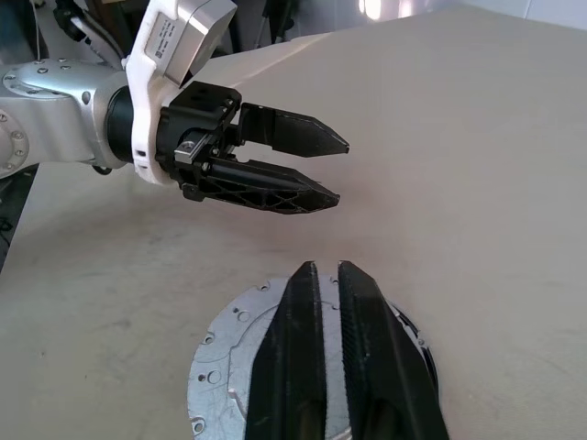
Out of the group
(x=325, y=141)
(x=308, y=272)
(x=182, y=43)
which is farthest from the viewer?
(x=325, y=141)

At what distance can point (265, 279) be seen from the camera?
0.809 feet

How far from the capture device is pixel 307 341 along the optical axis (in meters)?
0.068

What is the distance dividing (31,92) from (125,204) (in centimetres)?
14.0

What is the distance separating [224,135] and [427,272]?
15.1cm

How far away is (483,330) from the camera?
19.5 centimetres

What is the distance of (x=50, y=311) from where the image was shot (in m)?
0.245

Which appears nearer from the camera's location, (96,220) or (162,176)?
(162,176)

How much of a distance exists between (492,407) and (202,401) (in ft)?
0.432

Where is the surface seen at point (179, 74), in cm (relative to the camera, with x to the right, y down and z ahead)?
(-5.5, -7.3, 18.0)

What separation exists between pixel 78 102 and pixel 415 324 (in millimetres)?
228

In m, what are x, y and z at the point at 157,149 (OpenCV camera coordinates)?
(-0.071, -0.038, 0.196)

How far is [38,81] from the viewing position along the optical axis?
0.208 m

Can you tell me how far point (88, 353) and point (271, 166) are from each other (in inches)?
6.31

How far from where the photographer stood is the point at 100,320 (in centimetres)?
23.7

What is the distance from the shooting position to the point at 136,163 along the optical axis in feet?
0.656

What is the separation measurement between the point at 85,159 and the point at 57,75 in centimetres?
5.0

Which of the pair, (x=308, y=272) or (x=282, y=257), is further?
(x=282, y=257)

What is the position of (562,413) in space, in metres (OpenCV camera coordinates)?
(0.122, 0.086, 0.160)

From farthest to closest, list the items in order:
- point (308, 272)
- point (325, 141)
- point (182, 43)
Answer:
point (325, 141) → point (182, 43) → point (308, 272)

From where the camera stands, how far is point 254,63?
588 mm

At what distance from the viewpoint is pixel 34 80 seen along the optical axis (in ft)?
0.686

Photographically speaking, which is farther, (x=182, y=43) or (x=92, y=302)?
(x=92, y=302)
